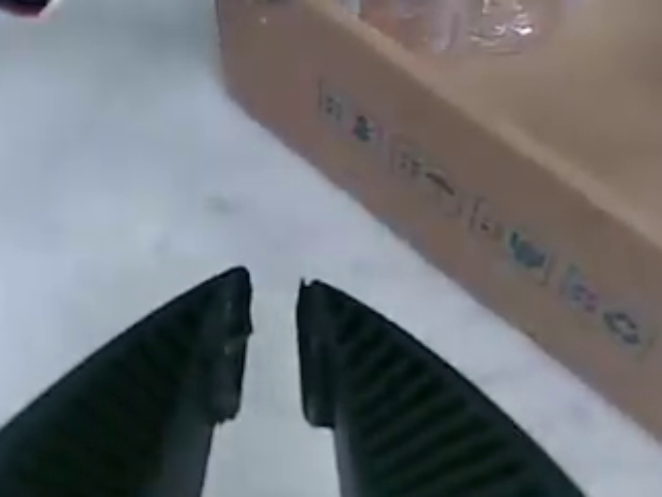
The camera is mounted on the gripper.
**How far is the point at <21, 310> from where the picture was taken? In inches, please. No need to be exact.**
8 inches.

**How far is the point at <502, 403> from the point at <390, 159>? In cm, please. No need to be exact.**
6 centimetres.

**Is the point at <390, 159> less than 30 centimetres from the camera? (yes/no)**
Yes.

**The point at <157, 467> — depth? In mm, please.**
101 millimetres.

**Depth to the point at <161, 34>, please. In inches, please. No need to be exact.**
11 inches.

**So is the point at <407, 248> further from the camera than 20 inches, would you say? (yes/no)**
No.

